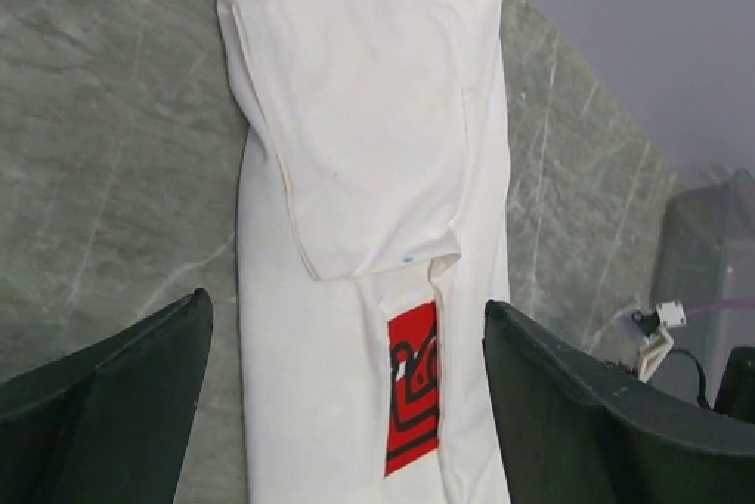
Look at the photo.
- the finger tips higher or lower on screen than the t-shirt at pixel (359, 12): lower
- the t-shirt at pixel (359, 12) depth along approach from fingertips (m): 0.309
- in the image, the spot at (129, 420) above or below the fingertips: below
